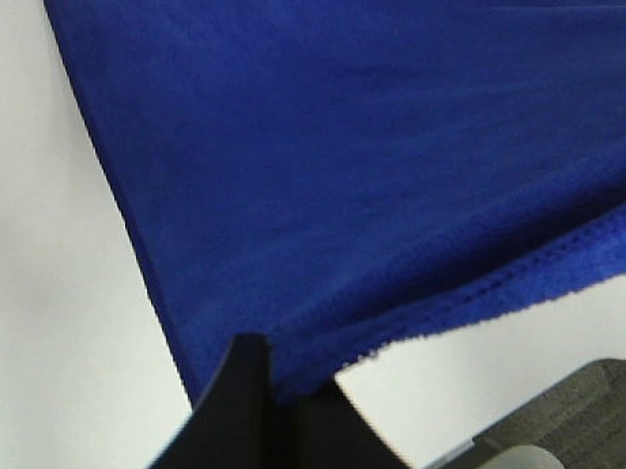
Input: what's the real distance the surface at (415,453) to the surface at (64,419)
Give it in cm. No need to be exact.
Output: 22
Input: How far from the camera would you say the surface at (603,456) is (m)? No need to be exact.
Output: 1.58
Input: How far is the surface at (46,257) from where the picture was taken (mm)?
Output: 375
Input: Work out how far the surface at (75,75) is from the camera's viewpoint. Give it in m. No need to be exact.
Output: 0.36
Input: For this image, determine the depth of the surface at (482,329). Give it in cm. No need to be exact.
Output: 47
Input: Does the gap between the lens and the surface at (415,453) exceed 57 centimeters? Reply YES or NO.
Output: NO
